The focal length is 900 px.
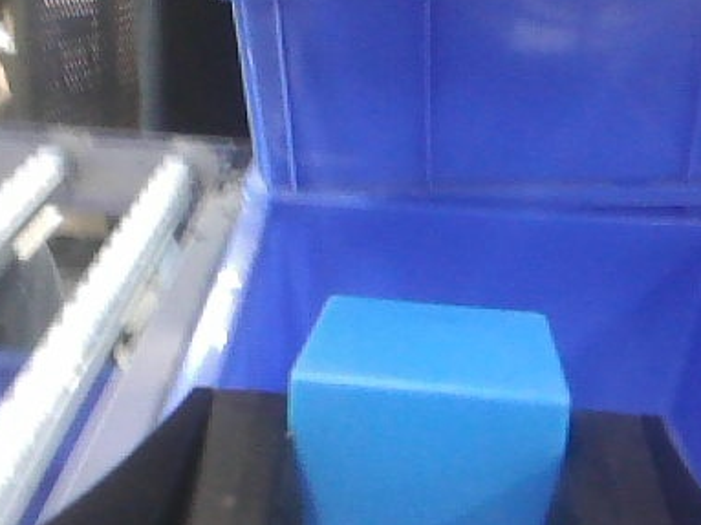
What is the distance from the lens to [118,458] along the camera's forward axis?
1.924 feet

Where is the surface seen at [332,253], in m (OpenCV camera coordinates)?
(-0.013, -0.007, 0.652)

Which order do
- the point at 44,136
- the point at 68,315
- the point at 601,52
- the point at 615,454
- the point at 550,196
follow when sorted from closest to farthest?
the point at 615,454
the point at 601,52
the point at 550,196
the point at 68,315
the point at 44,136

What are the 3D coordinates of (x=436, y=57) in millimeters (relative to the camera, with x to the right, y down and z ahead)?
(58, -139, 616)

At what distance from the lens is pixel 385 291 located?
66.0 centimetres

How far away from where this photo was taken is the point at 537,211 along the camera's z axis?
0.642 m

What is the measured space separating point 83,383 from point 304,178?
0.260 m

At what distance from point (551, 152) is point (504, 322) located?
1.622 feet

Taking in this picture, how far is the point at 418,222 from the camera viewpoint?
0.641m

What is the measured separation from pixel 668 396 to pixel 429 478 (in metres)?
0.617

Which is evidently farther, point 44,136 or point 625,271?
point 44,136

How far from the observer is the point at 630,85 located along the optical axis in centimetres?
61.5

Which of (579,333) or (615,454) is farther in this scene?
(579,333)

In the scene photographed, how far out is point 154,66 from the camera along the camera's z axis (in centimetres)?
125.7

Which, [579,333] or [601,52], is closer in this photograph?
[601,52]

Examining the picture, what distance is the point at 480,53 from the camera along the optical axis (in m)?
0.613

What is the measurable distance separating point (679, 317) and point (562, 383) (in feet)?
1.911

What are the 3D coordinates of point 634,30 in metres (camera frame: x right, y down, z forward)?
(0.188, -0.155, 0.599)

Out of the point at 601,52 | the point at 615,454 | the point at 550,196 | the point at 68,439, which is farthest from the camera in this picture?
the point at 68,439

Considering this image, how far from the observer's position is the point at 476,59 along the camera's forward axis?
615 mm

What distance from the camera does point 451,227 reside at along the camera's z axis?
64.2 cm

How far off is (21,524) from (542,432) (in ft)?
1.919

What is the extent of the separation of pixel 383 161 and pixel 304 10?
118 mm
